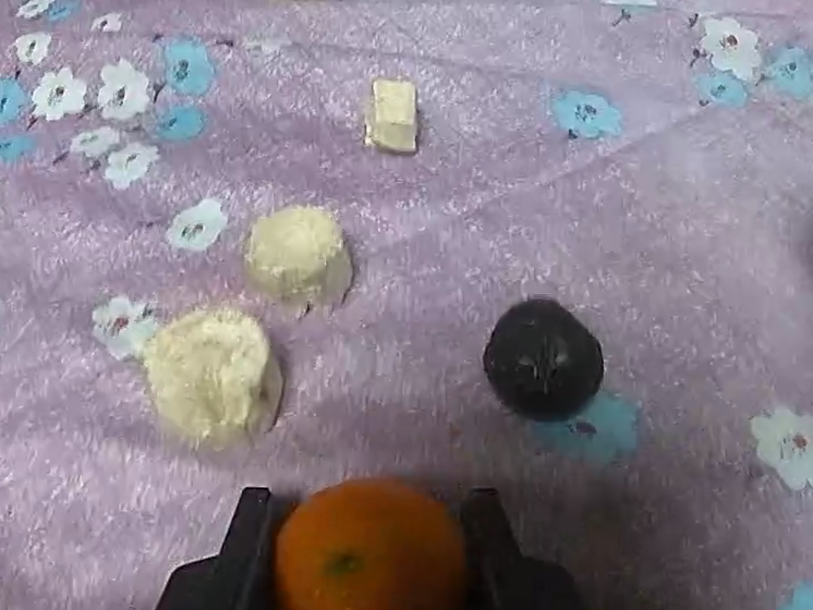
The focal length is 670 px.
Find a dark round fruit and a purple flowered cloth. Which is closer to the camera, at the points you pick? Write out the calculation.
Dark round fruit: at (543, 374), depth: about 12.5 cm
Purple flowered cloth: at (595, 207), depth: about 17.0 cm
Comparison: 12.5 < 17.0
Answer: dark round fruit
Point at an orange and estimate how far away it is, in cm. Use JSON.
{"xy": [372, 592], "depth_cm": 9.1}
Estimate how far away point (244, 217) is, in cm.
17.1
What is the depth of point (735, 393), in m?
0.134
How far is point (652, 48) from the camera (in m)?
0.206
